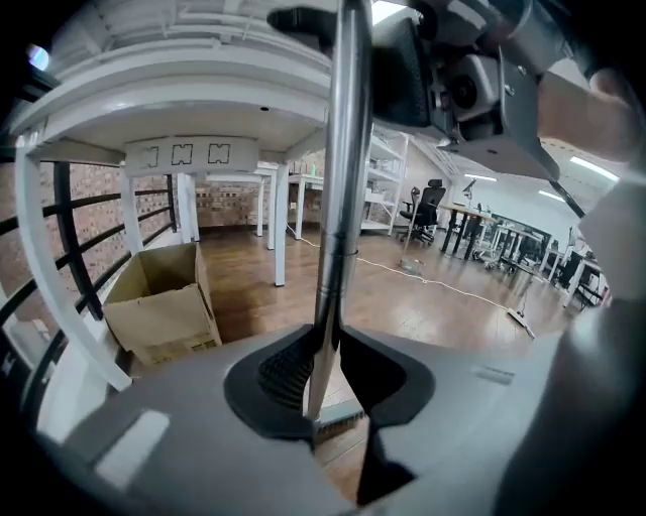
What distance separates the point at [202, 347] from the camera? No need to be exact.
Answer:
about 42 centimeters
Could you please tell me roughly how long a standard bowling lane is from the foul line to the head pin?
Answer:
It is 60 feet, or about 18.3 metres, from the foul line to the head pin.
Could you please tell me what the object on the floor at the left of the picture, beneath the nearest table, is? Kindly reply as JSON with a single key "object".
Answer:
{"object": "cardboard box"}
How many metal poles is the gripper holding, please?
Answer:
Just one.
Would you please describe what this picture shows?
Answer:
A gripper holds a shiny metal pole in a bright, office-like room with a wooden floor, white tables, brick walls and desks in the background.
